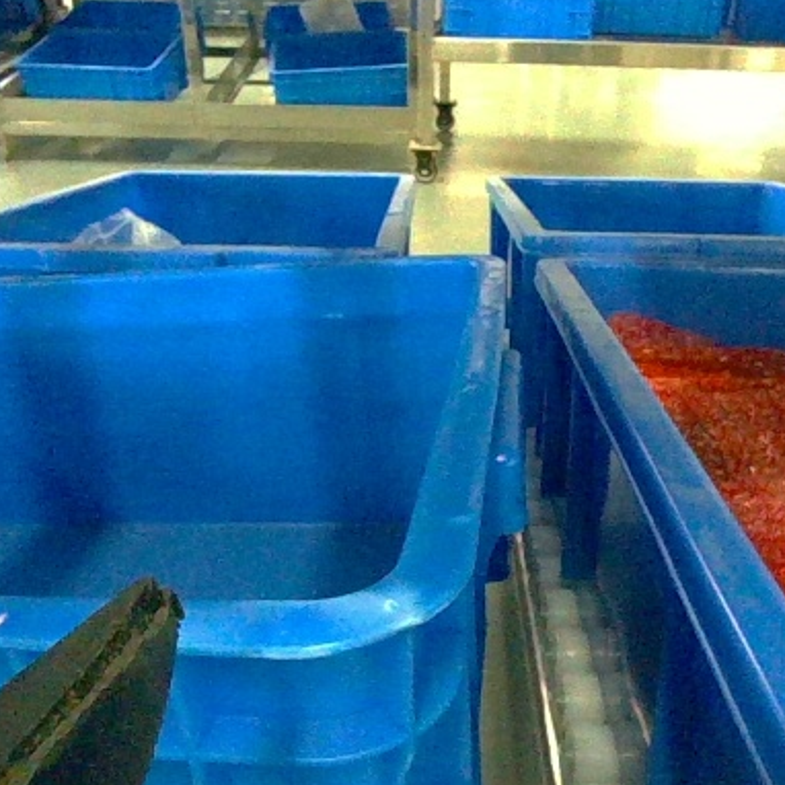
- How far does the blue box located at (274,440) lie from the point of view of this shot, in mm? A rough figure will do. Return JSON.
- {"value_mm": 484}
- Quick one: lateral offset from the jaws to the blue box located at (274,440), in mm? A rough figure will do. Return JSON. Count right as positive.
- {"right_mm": -107}
